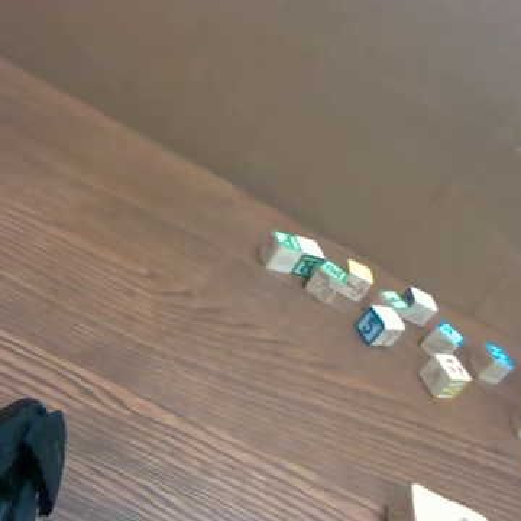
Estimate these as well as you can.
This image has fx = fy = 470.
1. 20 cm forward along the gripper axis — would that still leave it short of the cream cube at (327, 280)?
yes
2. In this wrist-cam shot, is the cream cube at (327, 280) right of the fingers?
yes
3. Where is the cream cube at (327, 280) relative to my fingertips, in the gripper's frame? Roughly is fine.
right 5 cm, then down 15 cm, then forward 35 cm
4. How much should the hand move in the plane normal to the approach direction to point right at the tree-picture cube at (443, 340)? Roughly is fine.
right 17 cm, then down 22 cm
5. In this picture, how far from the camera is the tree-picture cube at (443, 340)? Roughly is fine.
50 cm
